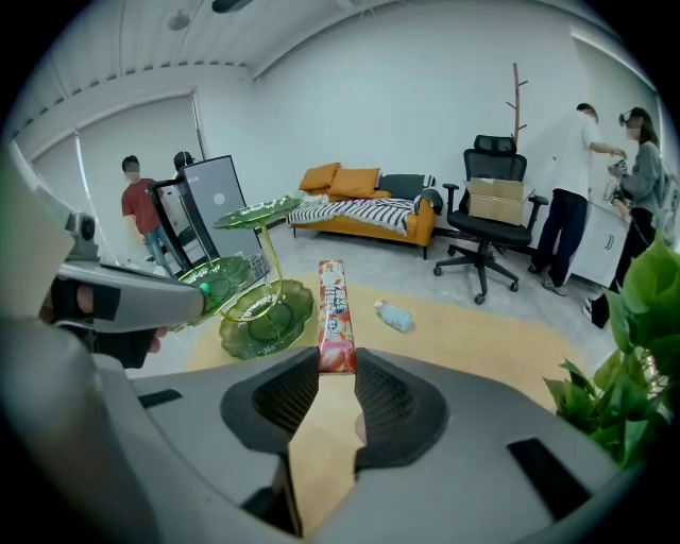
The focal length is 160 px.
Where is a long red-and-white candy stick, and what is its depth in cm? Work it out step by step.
Pixel: (336, 307)
Endpoints: (319, 317), (350, 317)
Span in the image = 350 - 319 = 31 px
Actual span ≈ 2.4 cm
Depth = focal length * actual span / span in the image = 160 * 2.4 / 31 = 12.4 cm
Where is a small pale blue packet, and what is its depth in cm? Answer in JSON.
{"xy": [395, 316], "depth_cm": 32.0}
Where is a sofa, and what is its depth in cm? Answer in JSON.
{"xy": [367, 227], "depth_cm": 140.6}
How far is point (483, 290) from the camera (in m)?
0.810
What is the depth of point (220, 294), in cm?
25.3
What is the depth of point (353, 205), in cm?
156.1
